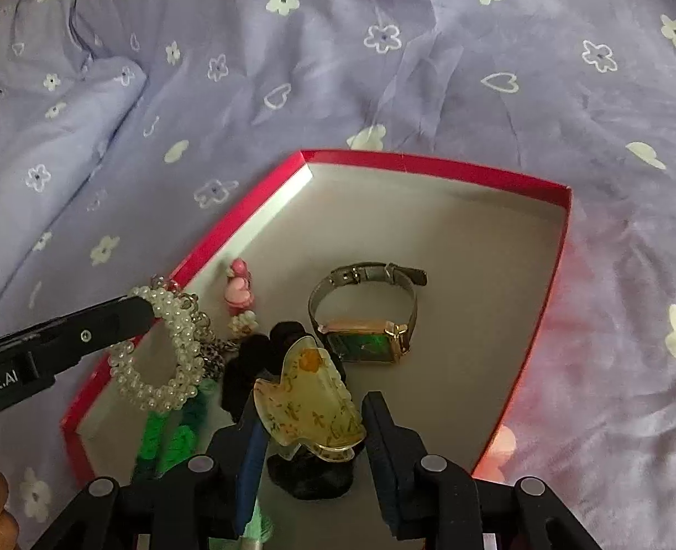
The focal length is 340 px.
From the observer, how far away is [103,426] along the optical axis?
17.3 cm

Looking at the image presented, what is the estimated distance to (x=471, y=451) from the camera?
114 mm

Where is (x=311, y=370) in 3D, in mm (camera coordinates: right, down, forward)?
(-9, 32, 110)

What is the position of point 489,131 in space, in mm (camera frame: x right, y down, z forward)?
(120, -115, 233)

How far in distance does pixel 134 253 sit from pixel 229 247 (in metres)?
0.117

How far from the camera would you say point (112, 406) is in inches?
7.14

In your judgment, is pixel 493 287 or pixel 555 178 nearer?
pixel 493 287

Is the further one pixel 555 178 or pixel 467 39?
pixel 467 39

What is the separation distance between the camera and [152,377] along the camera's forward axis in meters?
0.189

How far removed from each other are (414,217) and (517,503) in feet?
0.574

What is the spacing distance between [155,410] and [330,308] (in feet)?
0.369

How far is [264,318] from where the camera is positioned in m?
0.197

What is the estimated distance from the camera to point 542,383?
0.125 meters

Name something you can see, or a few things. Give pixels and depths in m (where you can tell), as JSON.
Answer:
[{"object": "green-faced watch", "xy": [373, 320]}, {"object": "pink charm", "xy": [239, 286], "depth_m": 0.207}, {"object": "lilac pillow", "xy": [3, 115]}, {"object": "black scrunchie", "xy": [262, 353], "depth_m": 0.159}, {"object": "yellow flowered hair clip", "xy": [307, 403], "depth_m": 0.106}, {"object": "red-rimmed box", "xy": [428, 167], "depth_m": 0.215}]

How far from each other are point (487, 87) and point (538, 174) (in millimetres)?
118

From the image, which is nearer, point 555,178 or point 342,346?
point 342,346

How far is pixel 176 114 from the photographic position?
424 mm

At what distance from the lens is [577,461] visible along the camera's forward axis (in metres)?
0.098
